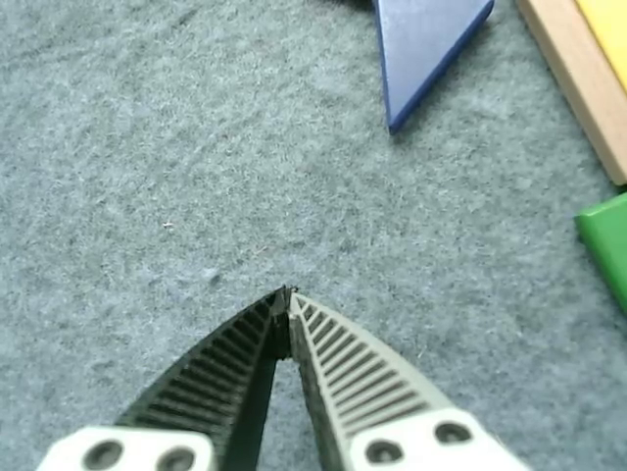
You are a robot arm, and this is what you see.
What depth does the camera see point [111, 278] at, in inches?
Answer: 6.3
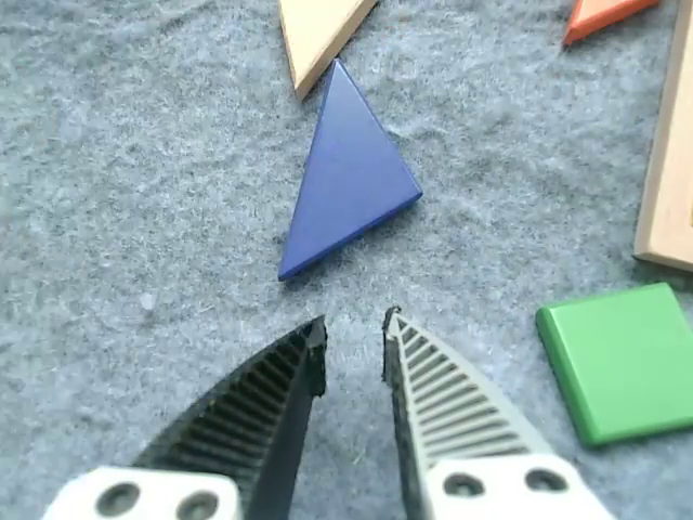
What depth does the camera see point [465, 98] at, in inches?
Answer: 5.8
